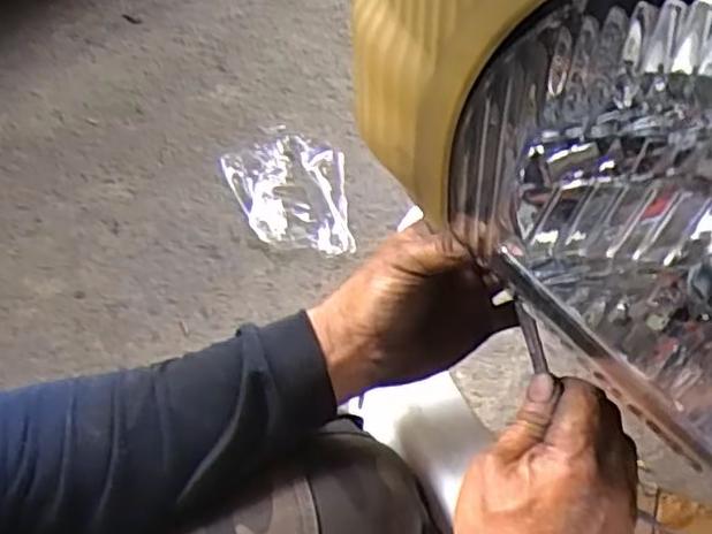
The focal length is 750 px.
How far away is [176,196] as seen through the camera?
1.144 m

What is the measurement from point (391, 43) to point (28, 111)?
1103 millimetres

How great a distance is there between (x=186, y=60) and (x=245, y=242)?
0.437m

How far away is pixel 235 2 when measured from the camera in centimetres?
144.0

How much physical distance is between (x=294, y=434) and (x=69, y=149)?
0.908 m

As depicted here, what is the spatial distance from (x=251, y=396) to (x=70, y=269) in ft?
2.383

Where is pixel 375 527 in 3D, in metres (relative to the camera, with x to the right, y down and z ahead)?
(0.011, 0.152, 0.436)

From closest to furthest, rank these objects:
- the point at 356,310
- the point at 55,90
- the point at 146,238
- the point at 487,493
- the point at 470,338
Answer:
the point at 487,493 < the point at 356,310 < the point at 470,338 < the point at 146,238 < the point at 55,90

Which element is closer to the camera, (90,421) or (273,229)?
(90,421)

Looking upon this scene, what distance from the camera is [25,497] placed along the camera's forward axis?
39.9 cm

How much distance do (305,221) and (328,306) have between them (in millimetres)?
688

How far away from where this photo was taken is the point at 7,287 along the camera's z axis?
3.410ft

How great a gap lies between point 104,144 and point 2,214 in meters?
0.195

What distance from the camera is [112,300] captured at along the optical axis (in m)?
1.037

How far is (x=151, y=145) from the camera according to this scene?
1.207 metres

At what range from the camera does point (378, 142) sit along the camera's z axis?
350 millimetres

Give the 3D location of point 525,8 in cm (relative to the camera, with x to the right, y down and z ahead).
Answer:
(5.2, -7.9, 22.9)

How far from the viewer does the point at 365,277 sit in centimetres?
43.6

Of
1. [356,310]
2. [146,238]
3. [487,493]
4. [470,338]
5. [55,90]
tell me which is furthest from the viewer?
[55,90]

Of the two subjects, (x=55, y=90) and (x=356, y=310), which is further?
(x=55, y=90)

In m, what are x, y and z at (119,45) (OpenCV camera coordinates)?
(-0.423, -0.396, 1.340)

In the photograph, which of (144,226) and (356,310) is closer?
(356,310)

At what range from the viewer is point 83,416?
411mm
